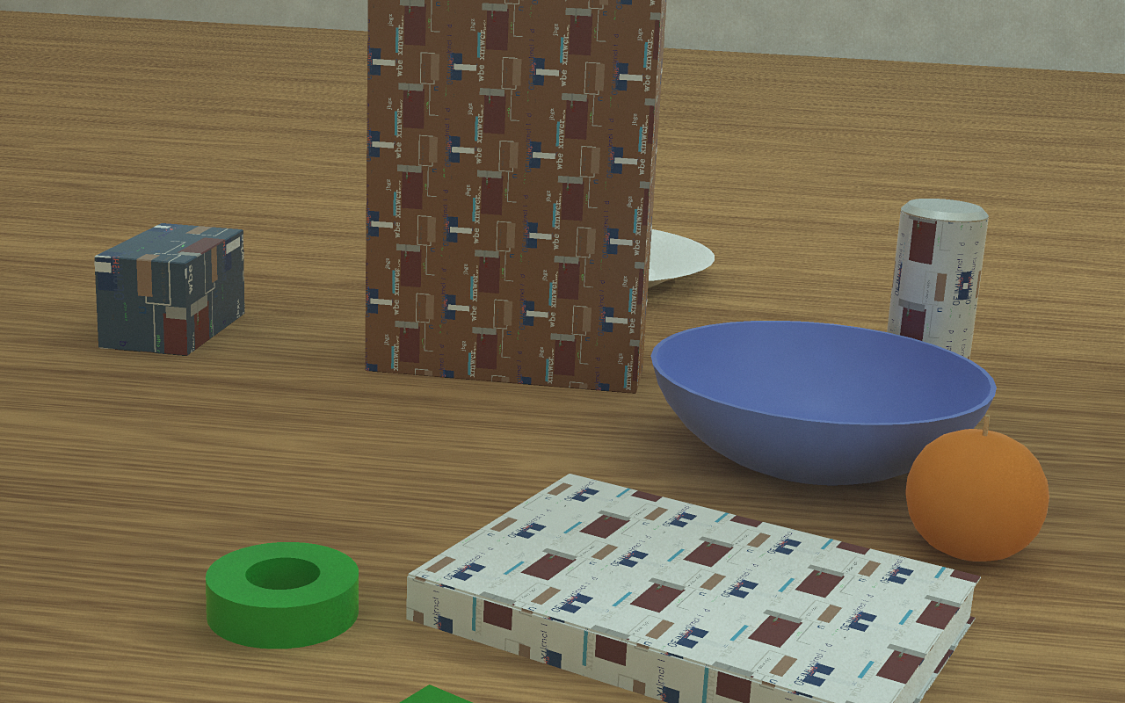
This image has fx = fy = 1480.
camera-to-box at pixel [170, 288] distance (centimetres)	98.0
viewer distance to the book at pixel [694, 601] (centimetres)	62.9
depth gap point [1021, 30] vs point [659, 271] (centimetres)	197.0
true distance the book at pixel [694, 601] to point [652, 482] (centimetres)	18.8
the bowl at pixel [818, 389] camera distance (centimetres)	92.5
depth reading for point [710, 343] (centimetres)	91.8
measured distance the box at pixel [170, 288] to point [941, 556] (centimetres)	53.0
